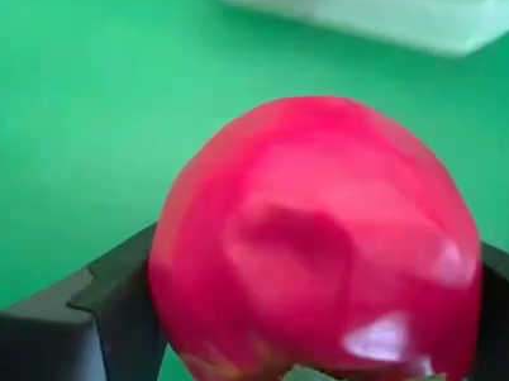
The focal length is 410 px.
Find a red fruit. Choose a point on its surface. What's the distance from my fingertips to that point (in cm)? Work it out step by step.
Where the fingertips would meet: pixel (313, 235), depth ~ 10.9 cm
Red fruit: pixel (317, 253), depth ~ 6.1 cm
Ahead = object depth - fingertip depth = 6.1 - 10.9 = -4.8 cm
Right of the fingertips ~ -0.4 cm
Down from the fingertips ~ -0.5 cm
Distance = sqrt(ahead**2 + right**2 + down**2) = sqrt((-4.8)**2 + (-0.4)**2 + (-0.5)**2) = 4.8 cm
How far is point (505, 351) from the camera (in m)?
0.076
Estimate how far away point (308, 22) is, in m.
0.257
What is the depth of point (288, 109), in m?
0.080
